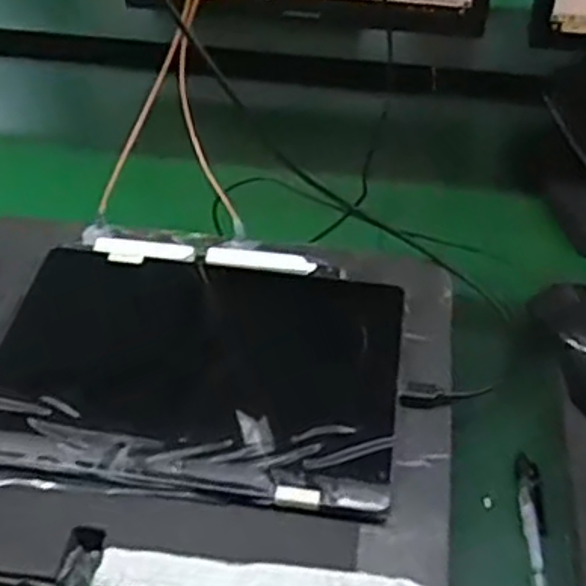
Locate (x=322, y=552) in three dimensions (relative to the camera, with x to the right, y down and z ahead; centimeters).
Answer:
(1.6, 13.7, 47.1)

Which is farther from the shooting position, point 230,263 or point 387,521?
point 230,263

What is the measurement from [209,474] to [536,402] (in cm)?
20.8

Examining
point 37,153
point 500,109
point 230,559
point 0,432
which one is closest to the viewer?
point 230,559

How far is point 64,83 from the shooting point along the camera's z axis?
1228 millimetres

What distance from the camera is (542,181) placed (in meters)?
0.876

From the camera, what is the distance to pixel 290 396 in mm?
788

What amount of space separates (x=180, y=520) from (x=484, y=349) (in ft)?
0.726

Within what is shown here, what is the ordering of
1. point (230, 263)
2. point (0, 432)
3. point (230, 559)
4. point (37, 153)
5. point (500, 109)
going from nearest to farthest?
1. point (230, 559)
2. point (0, 432)
3. point (230, 263)
4. point (500, 109)
5. point (37, 153)

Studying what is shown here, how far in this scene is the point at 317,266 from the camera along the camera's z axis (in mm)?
601

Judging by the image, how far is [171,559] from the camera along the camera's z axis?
0.463 metres

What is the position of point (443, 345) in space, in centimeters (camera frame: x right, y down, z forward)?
(9.9, 3.3, 56.5)

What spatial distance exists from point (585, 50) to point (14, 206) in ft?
2.118

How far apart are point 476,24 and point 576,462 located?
459mm

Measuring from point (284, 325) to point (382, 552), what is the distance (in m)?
0.317

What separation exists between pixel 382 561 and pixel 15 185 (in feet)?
2.217

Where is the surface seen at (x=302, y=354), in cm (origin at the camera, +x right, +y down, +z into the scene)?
(0.9, 5.3, 76.2)

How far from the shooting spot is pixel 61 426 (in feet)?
1.698

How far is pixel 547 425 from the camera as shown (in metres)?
0.531

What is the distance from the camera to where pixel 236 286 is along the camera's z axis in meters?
0.784

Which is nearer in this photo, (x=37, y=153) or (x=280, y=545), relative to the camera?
(x=280, y=545)

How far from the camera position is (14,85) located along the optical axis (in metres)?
1.231

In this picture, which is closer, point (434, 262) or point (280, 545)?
point (280, 545)
